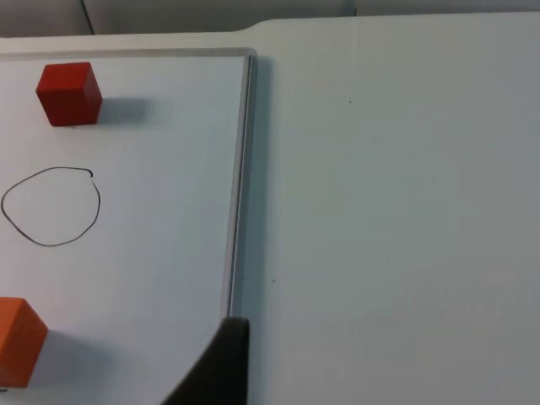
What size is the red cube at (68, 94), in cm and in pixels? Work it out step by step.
Physical span: about 6.7 cm
Edge pixels: (66, 63), (71, 125)
Span in pixels = sqrt((71 - 66)^2 + (125 - 63)^2) = 62 px
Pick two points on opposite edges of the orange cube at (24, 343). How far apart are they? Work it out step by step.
Physical span: about 6.7 cm
Edge pixels: (24, 299), (24, 386)
Span in pixels = 386 - 299 = 87 px
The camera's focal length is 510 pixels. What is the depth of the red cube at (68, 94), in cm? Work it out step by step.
Depth = focal length * physical span / span in pixels = 510 * 6.7 / 62 = 55.1 cm
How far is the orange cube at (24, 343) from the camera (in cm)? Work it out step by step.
Depth = focal length * physical span / span in pixels = 510 * 6.7 / 87 = 39.3 cm
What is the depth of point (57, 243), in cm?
47.2
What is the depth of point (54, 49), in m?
0.691
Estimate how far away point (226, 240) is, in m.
0.467
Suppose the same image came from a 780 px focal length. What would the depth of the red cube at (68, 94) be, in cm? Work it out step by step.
Depth = focal length * physical span / span in pixels = 780 * 6.7 / 62 = 84.3 cm
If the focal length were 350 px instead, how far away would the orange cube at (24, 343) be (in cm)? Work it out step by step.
Depth = focal length * physical span / span in pixels = 350 * 6.7 / 87 = 27.0 cm
